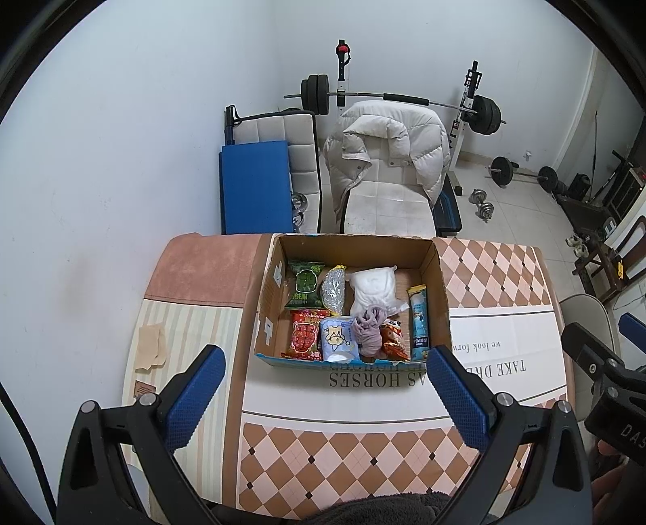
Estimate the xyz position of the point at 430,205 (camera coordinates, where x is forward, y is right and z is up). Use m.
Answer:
(1.189, 0.549, 0.357)

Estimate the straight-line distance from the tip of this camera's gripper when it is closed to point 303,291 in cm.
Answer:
37.0

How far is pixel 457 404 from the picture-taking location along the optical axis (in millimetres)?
77

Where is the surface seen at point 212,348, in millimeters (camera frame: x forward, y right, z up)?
(102, -54, -36)

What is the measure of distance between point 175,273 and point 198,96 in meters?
0.671

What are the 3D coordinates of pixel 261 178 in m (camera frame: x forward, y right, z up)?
(0.975, -0.282, 0.406)

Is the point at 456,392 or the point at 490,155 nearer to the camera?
the point at 456,392

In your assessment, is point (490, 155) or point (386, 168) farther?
point (490, 155)

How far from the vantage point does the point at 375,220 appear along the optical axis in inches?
42.41

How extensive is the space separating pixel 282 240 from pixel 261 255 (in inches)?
5.16

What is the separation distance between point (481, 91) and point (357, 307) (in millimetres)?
2318

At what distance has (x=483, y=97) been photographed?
48.23 inches

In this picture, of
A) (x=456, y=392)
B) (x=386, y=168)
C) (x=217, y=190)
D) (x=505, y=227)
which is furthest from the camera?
(x=505, y=227)

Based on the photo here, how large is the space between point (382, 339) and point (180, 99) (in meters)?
0.940

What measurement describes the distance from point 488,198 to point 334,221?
148.7 centimetres

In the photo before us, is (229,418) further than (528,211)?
No

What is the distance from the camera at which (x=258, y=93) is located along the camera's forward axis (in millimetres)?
1170

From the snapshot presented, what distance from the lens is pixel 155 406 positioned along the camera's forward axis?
0.201ft

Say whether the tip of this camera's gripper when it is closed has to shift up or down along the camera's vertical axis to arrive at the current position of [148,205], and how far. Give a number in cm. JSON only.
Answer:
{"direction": "up", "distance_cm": 23.0}

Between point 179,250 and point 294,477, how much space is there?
0.669m

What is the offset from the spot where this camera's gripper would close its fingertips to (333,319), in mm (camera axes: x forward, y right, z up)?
(339, 12, -56)

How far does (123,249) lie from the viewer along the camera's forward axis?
471 millimetres

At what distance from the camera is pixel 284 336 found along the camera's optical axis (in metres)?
0.500

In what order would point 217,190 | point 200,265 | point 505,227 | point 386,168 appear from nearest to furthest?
point 200,265, point 217,190, point 386,168, point 505,227

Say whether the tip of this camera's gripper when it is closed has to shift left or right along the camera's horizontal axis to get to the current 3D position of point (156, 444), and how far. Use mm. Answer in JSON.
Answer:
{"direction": "left", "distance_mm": 51}

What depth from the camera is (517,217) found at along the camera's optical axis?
166.0cm

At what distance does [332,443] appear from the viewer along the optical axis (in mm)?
386
